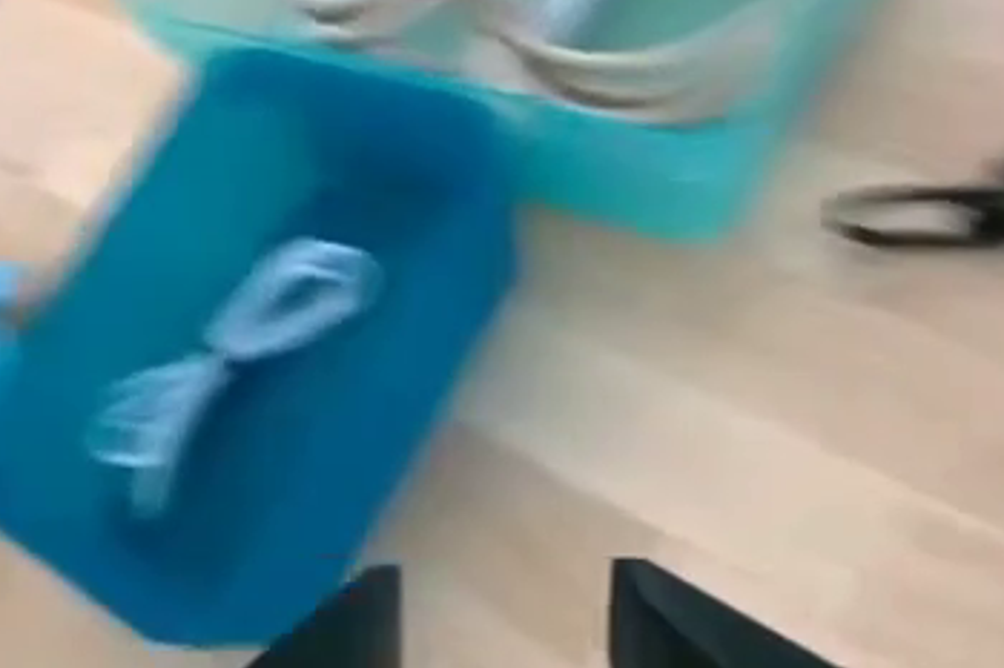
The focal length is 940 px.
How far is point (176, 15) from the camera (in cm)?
38.9
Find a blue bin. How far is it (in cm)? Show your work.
Location: (339, 156)
Edges: (102, 235), (423, 441)
Span in the image = sqrt((423 - 102)^2 + (441 - 235)^2) = 381 px
Physical span ≈ 13.5 cm
Depth = focal length * physical span / span in the image = 940 * 13.5 / 381 = 33.3 cm
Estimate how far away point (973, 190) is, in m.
0.271
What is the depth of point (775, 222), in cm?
30.6
